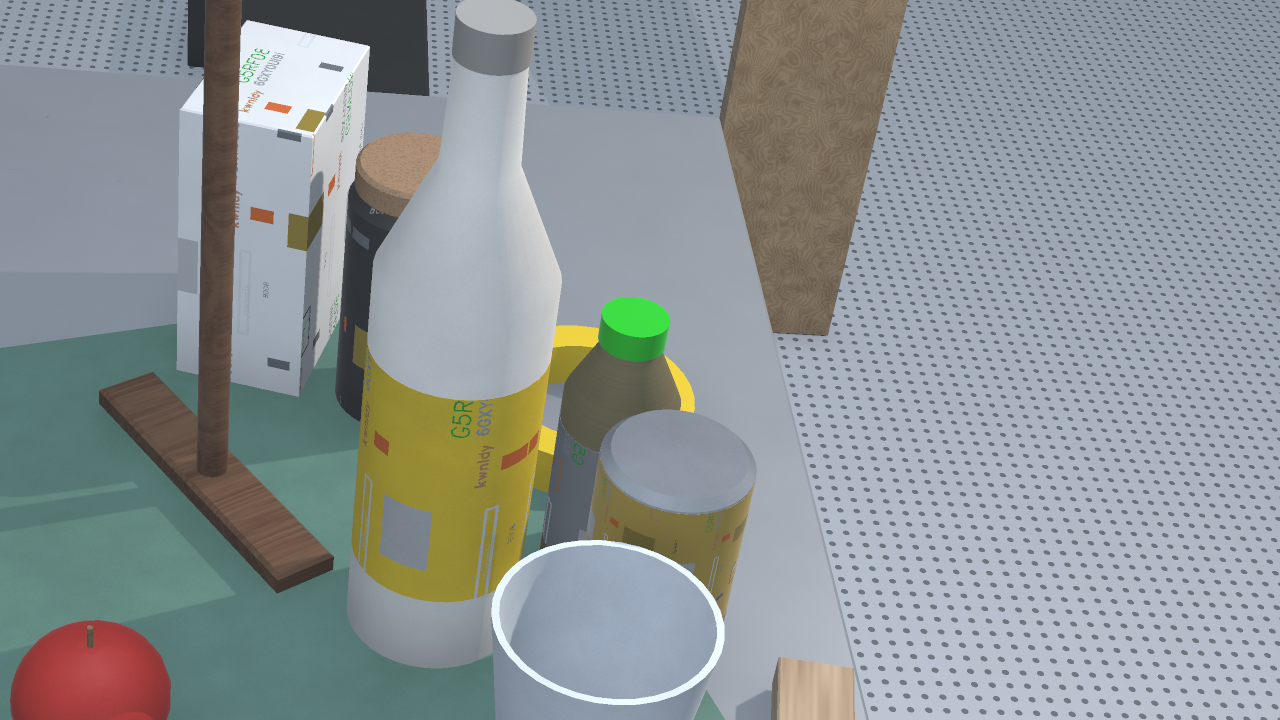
Query: When you look at this photo, can you tell me which of the two, the bottle at pixel (455, 368) or point (381, 130), is positioned farther away from the camera that took it?
Result: point (381, 130)
Query: How far from point (388, 595) is point (381, 130) (centimeters)? No need to be exact. Digits only.
Result: 45
Query: Need to know how much deeper point (1098, 497) is than the box at pixel (278, 203). (in centimeters) No need to be exact. Digits only.
Result: 150
Query: Measured from the camera, is point (1279, 430) farther than point (500, 407)?
Result: yes
Query: Does point (902, 518) sit beyond the 500 cm mark from the camera?
Result: no
Query: what is distance between point (902, 518) and the bottle at pixel (455, 368)
(in centimeters) No need to be exact. Digits only.
Result: 164
Query: Are the camera and point (388, 595) separated by more than 40 cm?
Result: yes
Query: Say the depth of point (530, 521). (in centimeters) No need to be exact. Digits only.
Result: 100
